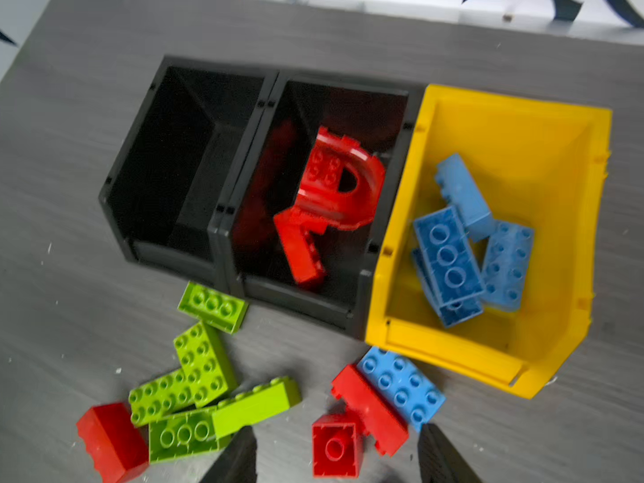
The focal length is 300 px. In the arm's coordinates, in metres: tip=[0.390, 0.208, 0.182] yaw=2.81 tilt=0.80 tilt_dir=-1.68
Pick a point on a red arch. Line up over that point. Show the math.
Red arch: pixel (344, 183)
Going straight down, the gripper lands at: (379, 398)
Gap right in the picture ≈ -0.026 m
Gap up in the picture ≈ 0.176 m
Picture right, in the arm's axes = (cos(yaw), sin(yaw)) = (cos(2.81), sin(2.81)) = (-0.946, 0.326)
Picture up, in the arm's axes = (-sin(yaw), cos(yaw)) = (-0.326, -0.946)
Move = gap right × picture right + gap up × picture up = -0.026 × (-0.946, 0.326) + 0.176 × (-0.326, -0.946) = (-0.033, -0.175) m
Goal = tip + move = (0.390, 0.208) + (-0.033, -0.175) = (0.357, 0.033) m
Length of the move = √((-0.033)² + (-0.175)²) = 0.178 m
Lined up already (within 0.02 m)? 0.178 ≥ 0.02, so no
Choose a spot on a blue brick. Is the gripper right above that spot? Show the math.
Blue brick: pixel (402, 384)
Going straight down, the gripper lands at: (379, 398)
Gap right in the picture ≈ 0.017 m
Gap up in the picture ≈ 0.009 m
Picture right, in the arm's axes = (cos(yaw), sin(yaw)) = (cos(2.81), sin(2.81)) = (-0.946, 0.326)
Picture up, in the arm's axes = (-sin(yaw), cos(yaw)) = (-0.326, -0.946)
Move = gap right × picture right + gap up × picture up = 0.017 × (-0.946, 0.326) + 0.009 × (-0.326, -0.946) = (-0.019, -0.003) m
Goal = tip + move = (0.390, 0.208) + (-0.019, -0.003) = (0.371, 0.205) m
Length of the move = √((-0.019)² + (-0.003)²) = 0.019 m
Lined up (within 0.02 m)? 0.019 < 0.02, so yes
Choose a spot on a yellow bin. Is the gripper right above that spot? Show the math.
Yellow bin: pixel (533, 137)
Going straight down, the gripper lands at: (379, 398)
Gap right in the picture ≈ 0.124 m
Gap up in the picture ≈ 0.172 m
Picture right, in the arm's axes = (cos(yaw), sin(yaw)) = (cos(2.81), sin(2.81)) = (-0.946, 0.326)
Picture up, in the arm's axes = (-sin(yaw), cos(yaw)) = (-0.326, -0.946)
Move = gap right × picture right + gap up × picture up = 0.124 × (-0.946, 0.326) + 0.172 × (-0.326, -0.946) = (-0.173, -0.122) m
Goal = tip + move = (0.390, 0.208) + (-0.173, -0.122) = (0.217, 0.086) m
Length of the move = √((-0.173)² + (-0.122)²) = 0.212 m
Lined up (within 0.02 m)? 0.212 ≥ 0.02, so no
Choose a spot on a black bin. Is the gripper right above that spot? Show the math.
Black bin: pixel (393, 114)
Going straight down, the gripper lands at: (379, 398)
Gap right in the picture ≈ 0.024 m
Gap up in the picture ≈ 0.205 m
Picture right, in the arm's axes = (cos(yaw), sin(yaw)) = (cos(2.81), sin(2.81)) = (-0.946, 0.326)
Picture up, in the arm's axes = (-sin(yaw), cos(yaw)) = (-0.326, -0.946)
Move = gap right × picture right + gap up × picture up = 0.024 × (-0.946, 0.326) + 0.205 × (-0.326, -0.946) = (-0.090, -0.186) m
Goal = tip + move = (0.390, 0.208) + (-0.090, -0.186) = (0.300, 0.022) m
Length of the move = √((-0.090)² + (-0.186)²) = 0.207 m
Lined up (within 0.02 m)? 0.207 ≥ 0.02, so no
